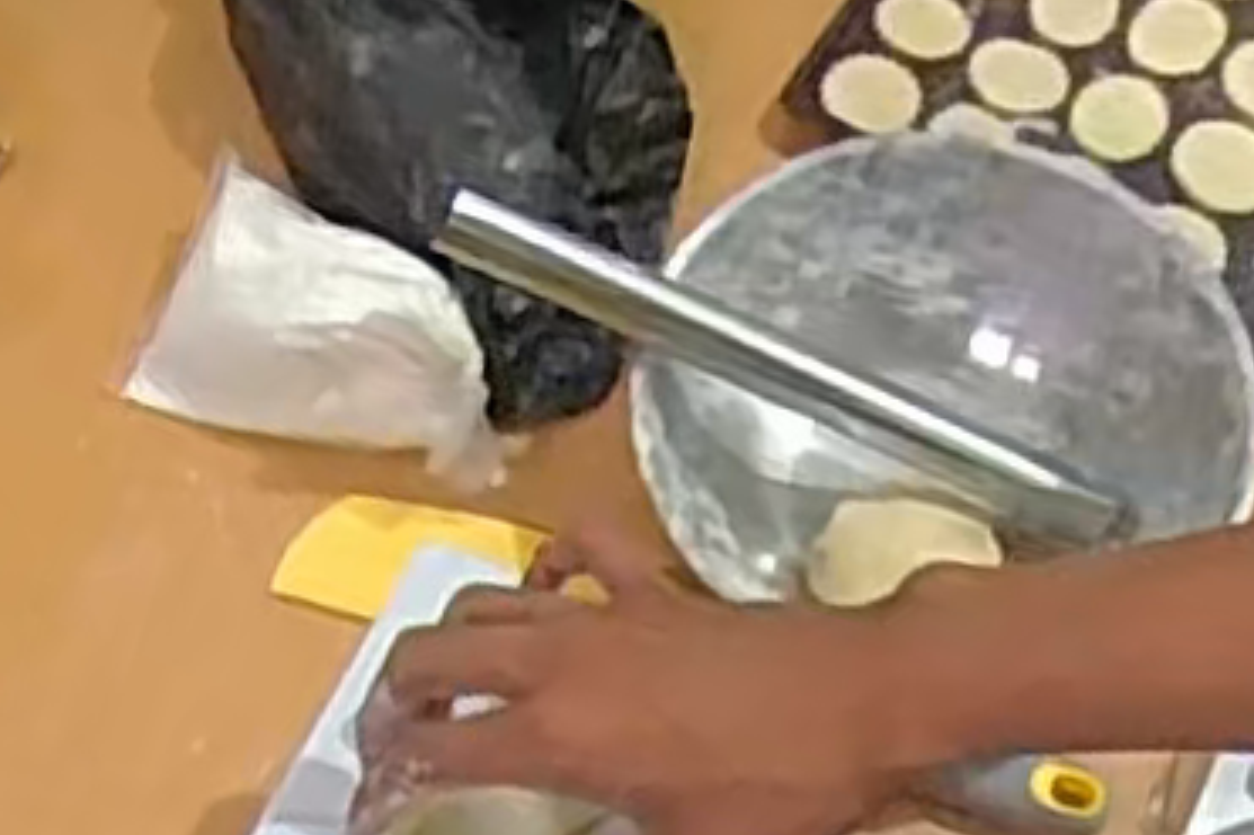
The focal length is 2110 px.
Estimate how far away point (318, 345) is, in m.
0.801
